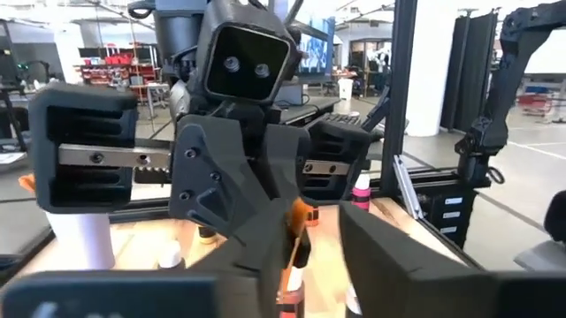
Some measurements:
Out of the point at x=92, y=227 and the point at x=272, y=234, closest to the camera is the point at x=272, y=234.
The distance between the camera and the brush at pixel x=299, y=215 comes out to 0.12 m.
The camera is separated from the point at x=352, y=14 by 4.57 m.
The vector from the brush at pixel x=299, y=215 to the point at x=429, y=94 has a length of 4.24 m.
